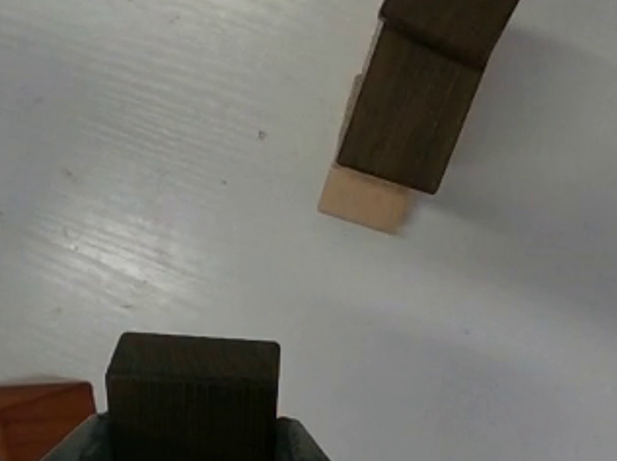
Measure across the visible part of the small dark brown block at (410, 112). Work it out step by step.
True size ≈ 2.9 cm
Edges: (359, 93), (458, 130)
Apparent size = sqrt((458 - 359)^2 + (130 - 93)^2) = 106 px
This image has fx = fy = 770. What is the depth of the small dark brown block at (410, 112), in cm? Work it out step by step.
Depth = focal length * true size / apparent size = 770 * 2.9 / 106 = 21.1 cm
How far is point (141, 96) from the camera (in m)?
0.290
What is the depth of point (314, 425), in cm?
32.0
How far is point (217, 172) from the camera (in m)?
0.295
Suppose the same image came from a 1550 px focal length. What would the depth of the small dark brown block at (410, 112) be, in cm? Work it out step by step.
Depth = focal length * true size / apparent size = 1550 * 2.9 / 106 = 42.4 cm
